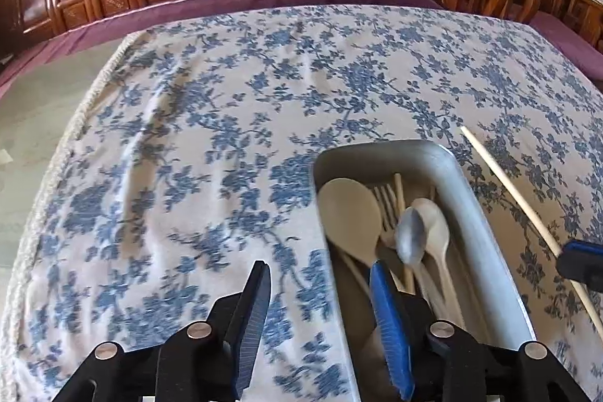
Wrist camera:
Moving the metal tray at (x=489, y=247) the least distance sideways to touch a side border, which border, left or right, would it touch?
right
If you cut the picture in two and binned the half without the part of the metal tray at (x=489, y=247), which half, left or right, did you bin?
left
